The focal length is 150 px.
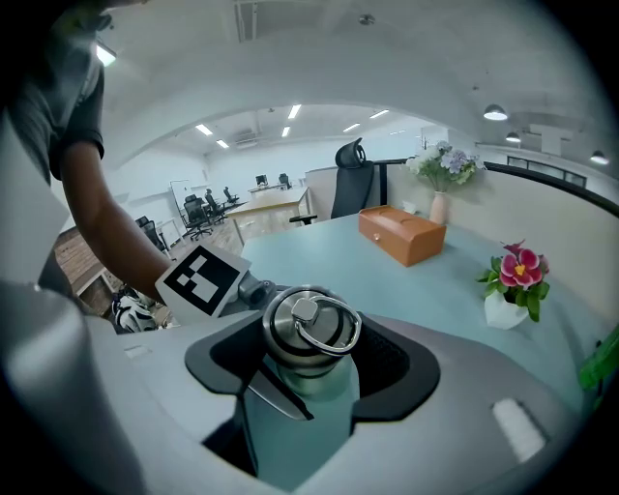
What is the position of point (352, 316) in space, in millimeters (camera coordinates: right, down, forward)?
(27, 48, 86)

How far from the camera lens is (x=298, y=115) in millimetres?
3941

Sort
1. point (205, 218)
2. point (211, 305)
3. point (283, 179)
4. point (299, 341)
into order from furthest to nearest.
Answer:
point (283, 179) > point (205, 218) > point (211, 305) > point (299, 341)

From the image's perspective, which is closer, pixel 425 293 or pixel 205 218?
pixel 425 293

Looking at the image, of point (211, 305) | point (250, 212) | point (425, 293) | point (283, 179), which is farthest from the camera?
point (283, 179)

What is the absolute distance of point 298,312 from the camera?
0.079 metres

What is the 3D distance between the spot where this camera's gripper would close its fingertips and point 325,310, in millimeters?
28

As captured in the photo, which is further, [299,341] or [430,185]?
[430,185]

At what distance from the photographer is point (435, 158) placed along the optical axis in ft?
1.179

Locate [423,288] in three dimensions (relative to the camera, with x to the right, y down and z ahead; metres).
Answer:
(0.234, 0.097, 0.251)

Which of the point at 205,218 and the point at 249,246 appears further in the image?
the point at 205,218

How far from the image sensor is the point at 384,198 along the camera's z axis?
83.7 centimetres

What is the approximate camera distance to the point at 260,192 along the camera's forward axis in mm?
4771

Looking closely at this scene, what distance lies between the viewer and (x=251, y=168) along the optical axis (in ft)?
17.503

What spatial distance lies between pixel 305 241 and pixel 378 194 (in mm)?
630

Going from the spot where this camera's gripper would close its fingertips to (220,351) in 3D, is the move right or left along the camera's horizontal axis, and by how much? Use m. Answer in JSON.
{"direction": "left", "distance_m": 0.037}

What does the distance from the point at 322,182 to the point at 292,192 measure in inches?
18.01

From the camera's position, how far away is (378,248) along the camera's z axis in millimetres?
414

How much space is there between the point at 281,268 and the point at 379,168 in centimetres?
80.5

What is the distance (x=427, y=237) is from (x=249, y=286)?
1.261ft

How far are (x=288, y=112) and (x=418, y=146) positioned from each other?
4175 mm

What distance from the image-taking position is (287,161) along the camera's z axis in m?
5.389

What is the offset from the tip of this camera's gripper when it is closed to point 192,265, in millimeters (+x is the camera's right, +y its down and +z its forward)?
(-100, -32, 4)

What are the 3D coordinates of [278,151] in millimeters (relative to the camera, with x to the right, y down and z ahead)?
(-1304, -3619, 5178)

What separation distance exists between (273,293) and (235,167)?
6.701 m

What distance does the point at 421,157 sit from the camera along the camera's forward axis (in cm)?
40.1

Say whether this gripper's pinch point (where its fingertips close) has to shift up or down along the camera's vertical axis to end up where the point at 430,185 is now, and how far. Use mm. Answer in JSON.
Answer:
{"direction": "up", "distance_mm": 301}
